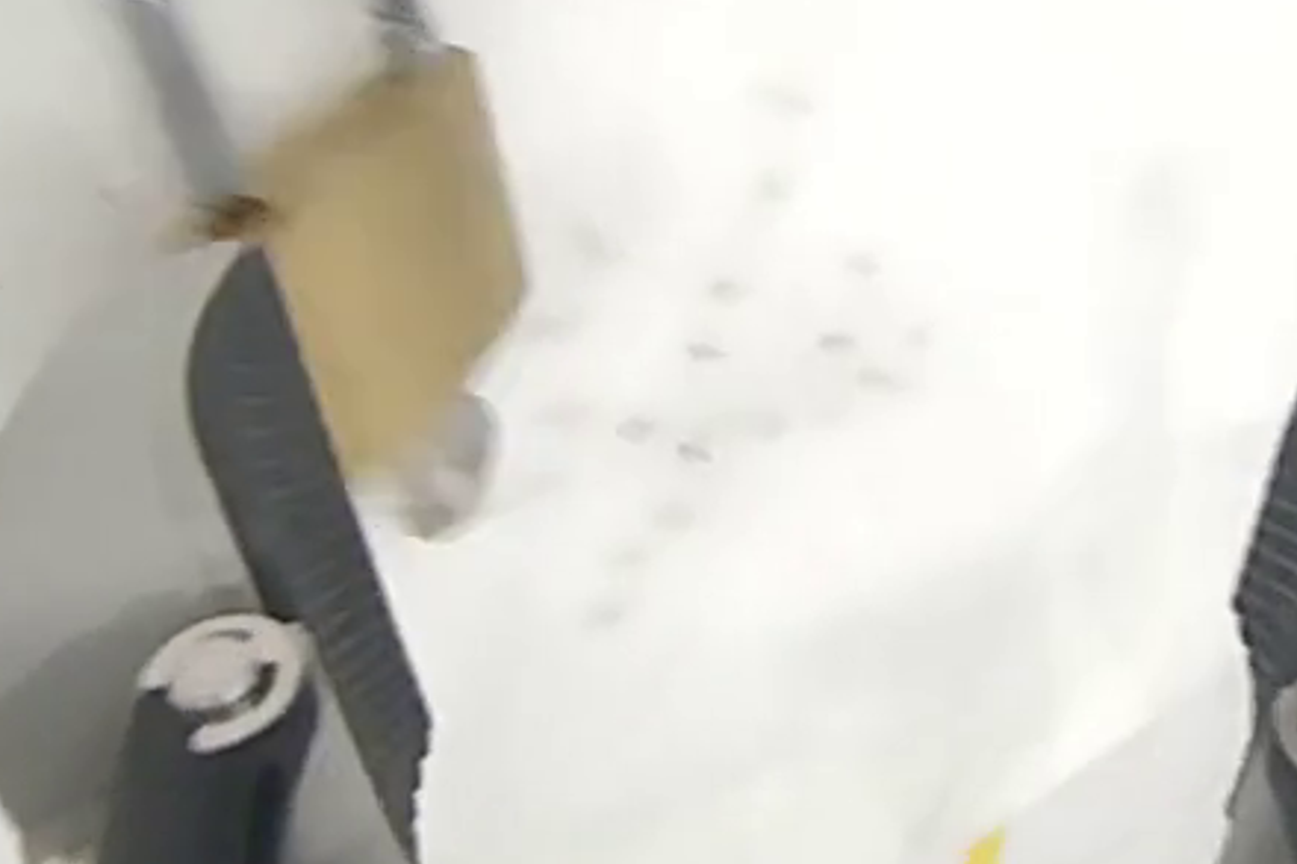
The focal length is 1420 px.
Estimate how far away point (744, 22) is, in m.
0.200
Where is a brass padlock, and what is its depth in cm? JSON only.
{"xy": [381, 216], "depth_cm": 15.7}
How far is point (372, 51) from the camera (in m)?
0.159
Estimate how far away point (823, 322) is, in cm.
24.3
